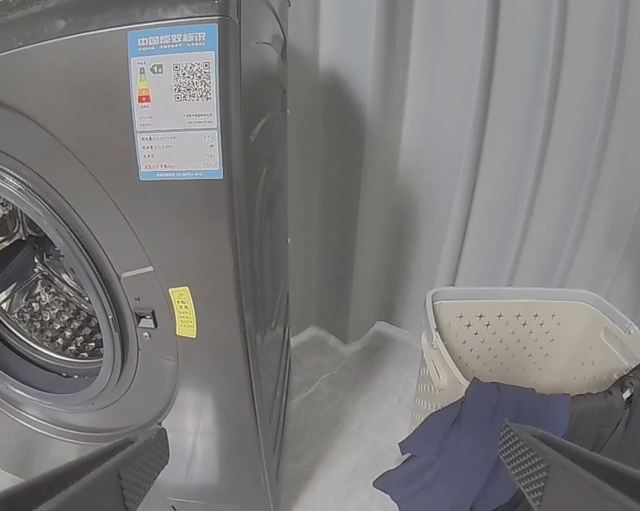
Which of these two is further from the camera: the drum at pixel (21, 285), the grey washing machine at pixel (83, 141)? -> The drum is further away.
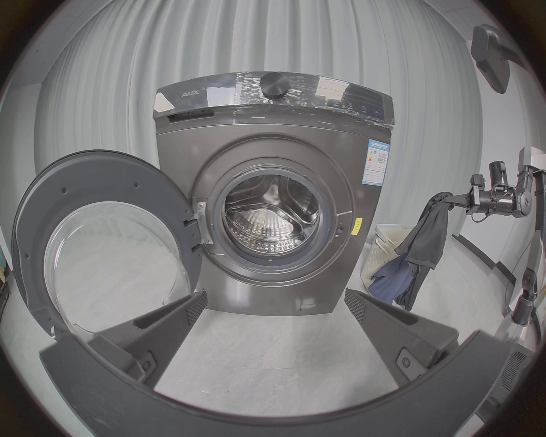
Which of these two is further from the camera: the surface at (236, 121), the surface at (300, 232)? -> The surface at (300, 232) is further away.
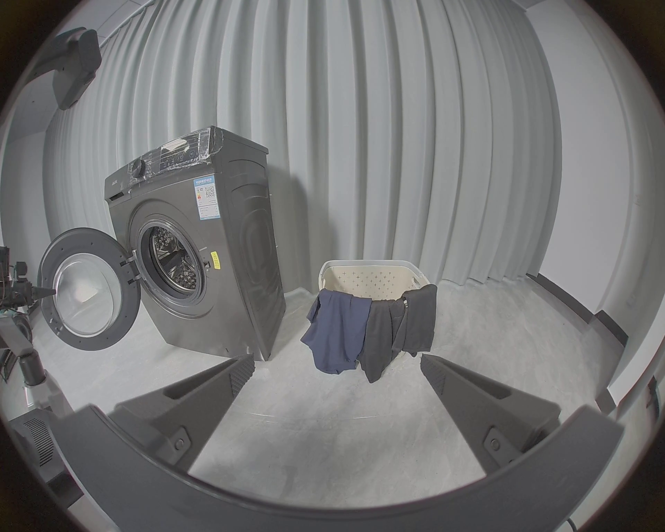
Which of these two is further from the camera: the navy blue garment at pixel (335, 328), the cream perforated plastic laundry basket at pixel (374, 277)? -> The cream perforated plastic laundry basket is further away.
